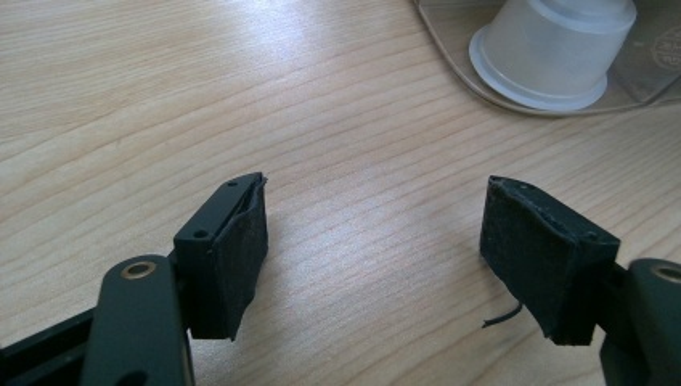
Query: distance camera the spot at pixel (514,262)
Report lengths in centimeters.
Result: Around 7.9 centimeters
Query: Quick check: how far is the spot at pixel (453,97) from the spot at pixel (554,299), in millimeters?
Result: Around 95 millimeters
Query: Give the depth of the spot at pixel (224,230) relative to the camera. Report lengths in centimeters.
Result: Around 6.5 centimeters
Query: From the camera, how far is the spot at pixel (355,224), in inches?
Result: Around 4.5 inches
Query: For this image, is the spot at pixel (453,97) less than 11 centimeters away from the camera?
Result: No
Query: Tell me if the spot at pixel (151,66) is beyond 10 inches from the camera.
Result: No
